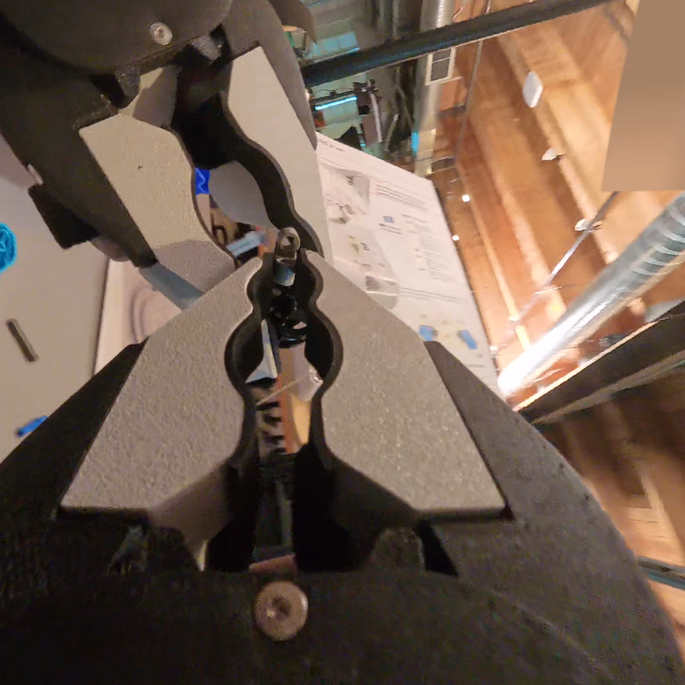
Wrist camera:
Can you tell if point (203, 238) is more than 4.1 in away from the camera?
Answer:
yep
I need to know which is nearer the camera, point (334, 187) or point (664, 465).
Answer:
point (334, 187)
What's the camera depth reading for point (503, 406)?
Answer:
roughly 3.4 in
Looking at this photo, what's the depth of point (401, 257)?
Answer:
roughly 21.4 in
